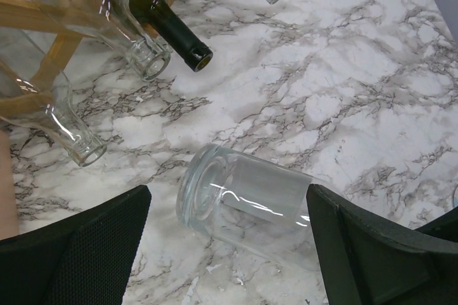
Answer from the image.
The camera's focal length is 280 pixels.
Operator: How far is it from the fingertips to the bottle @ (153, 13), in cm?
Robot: about 23.4 centimeters
